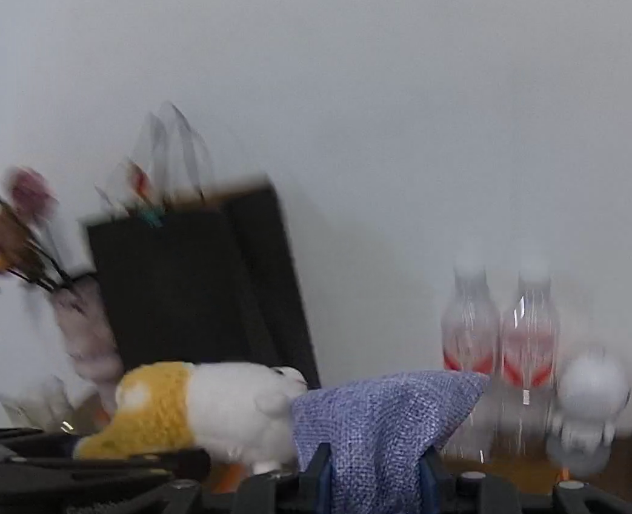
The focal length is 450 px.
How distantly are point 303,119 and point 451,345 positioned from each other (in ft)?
0.932

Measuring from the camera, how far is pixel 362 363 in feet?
1.825

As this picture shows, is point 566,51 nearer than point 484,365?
Yes

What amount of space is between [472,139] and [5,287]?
3.286 ft

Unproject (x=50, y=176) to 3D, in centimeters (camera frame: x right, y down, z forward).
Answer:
(-44.9, -15.7, 66.3)

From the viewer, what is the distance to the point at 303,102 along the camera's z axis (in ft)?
1.517

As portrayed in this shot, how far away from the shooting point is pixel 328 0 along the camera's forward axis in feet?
1.344

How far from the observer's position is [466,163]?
419mm

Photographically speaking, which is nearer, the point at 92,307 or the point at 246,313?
the point at 246,313

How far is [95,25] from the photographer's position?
1.720ft

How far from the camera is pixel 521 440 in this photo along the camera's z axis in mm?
451

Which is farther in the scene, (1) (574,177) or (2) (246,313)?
(2) (246,313)

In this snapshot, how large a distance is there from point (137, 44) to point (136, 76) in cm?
4.4

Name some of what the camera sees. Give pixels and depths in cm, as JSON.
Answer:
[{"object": "bunched lilac knitted cloth", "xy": [382, 427], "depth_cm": 13.3}]

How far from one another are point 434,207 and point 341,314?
0.177 metres

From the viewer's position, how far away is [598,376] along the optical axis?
1.229 feet

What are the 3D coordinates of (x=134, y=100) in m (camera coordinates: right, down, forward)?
(-0.244, -0.217, 0.545)

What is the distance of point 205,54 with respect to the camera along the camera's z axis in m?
0.483
